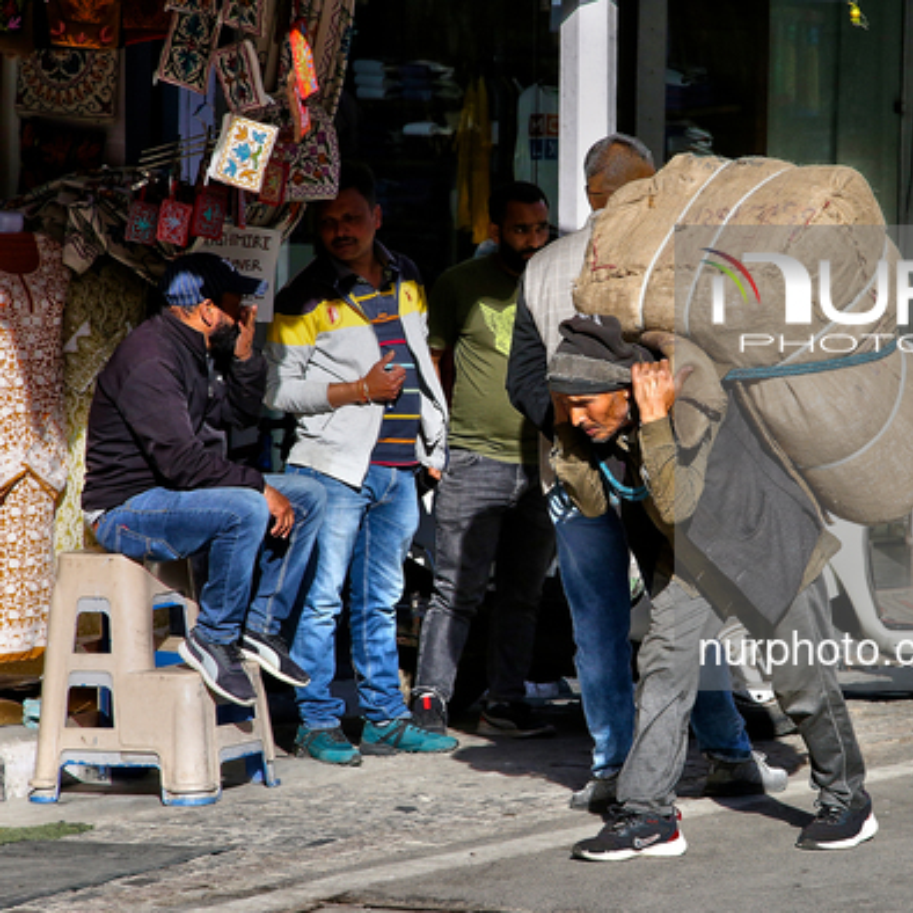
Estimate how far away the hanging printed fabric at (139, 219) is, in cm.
1147.0
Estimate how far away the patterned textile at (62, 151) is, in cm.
1191.8
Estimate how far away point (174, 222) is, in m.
11.501
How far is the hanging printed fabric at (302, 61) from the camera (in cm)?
1148.6
